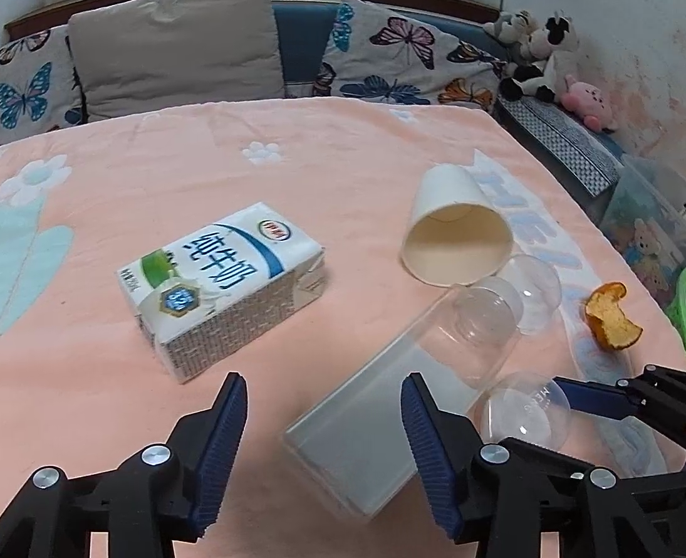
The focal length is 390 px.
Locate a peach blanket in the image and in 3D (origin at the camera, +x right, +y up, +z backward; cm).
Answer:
[9, 360], at (-22.1, -5.4, -18.1)

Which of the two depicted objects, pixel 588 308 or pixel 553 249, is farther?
pixel 553 249

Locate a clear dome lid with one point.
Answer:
(526, 410)

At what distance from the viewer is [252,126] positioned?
1.320 feet

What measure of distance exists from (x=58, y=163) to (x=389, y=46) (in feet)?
3.201

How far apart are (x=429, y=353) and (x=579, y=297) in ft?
0.536

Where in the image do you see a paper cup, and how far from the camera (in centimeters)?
(457, 235), 24.6 centimeters

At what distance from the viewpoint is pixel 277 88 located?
101.1cm

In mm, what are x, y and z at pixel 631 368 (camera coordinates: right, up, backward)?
(236, -71, -243)

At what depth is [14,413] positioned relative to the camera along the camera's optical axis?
16.0 cm

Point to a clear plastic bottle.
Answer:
(385, 410)

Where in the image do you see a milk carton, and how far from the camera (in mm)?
(222, 291), 190 mm

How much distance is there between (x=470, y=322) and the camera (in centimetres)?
25.0

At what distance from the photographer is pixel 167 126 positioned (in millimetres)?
390

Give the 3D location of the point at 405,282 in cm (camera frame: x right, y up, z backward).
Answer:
(4.4, -0.2, -27.0)

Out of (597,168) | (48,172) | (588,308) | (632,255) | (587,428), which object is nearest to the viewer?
(587,428)

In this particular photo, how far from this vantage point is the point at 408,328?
9.60 inches

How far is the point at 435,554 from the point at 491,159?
416 millimetres

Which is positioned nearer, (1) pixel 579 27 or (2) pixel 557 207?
(2) pixel 557 207

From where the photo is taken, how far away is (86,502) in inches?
2.26

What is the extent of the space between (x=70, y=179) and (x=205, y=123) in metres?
0.166

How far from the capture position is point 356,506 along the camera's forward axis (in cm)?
16.5
